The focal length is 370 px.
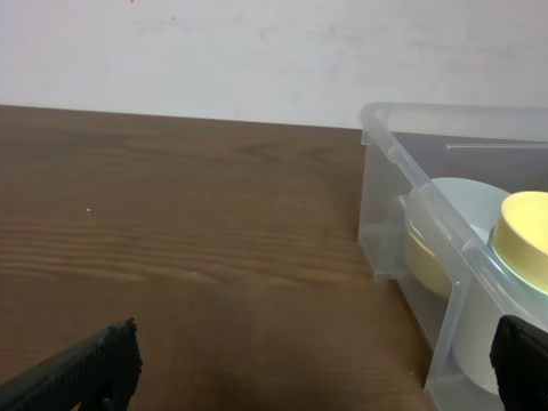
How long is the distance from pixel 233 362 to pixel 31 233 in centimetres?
24.1

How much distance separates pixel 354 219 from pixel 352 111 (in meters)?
0.250

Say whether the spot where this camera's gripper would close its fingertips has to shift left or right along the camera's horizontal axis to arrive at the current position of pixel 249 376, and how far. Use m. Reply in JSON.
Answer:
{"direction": "left", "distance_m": 0.025}

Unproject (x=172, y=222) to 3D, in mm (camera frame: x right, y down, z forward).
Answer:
(-103, 17, 393)

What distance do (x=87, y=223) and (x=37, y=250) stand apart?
0.162 ft

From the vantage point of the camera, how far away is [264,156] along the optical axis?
51.6 centimetres

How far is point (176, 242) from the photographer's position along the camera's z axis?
366 mm

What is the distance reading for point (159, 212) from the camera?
0.405m

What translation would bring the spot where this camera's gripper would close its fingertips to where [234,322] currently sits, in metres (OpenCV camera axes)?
(-0.038, 0.057, 0.198)

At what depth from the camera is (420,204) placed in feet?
0.698

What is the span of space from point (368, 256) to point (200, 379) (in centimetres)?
18.6

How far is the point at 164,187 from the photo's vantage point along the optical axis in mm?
444

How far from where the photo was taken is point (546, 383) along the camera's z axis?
0.229 ft

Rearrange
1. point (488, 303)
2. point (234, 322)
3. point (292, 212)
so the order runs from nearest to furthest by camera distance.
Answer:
point (488, 303) < point (234, 322) < point (292, 212)

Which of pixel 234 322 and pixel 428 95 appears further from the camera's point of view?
pixel 428 95

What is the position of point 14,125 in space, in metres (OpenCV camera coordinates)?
(-0.366, -0.114, 0.558)

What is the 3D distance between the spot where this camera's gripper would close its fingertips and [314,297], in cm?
22.7

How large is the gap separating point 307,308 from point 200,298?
0.291ft

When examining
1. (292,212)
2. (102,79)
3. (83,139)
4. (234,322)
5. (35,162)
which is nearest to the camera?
(234,322)

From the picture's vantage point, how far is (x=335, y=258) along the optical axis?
1.164 ft

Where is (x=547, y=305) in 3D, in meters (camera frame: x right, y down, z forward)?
(0.139, 0.051, 0.175)

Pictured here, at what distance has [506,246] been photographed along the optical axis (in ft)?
0.618

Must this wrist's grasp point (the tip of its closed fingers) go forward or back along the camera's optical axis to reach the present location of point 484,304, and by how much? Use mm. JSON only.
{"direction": "forward", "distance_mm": 73}

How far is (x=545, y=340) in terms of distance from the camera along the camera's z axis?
0.072 metres

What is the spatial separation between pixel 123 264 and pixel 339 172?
28.3 cm

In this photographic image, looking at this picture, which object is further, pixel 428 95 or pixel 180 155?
pixel 428 95

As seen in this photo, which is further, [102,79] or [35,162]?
[102,79]
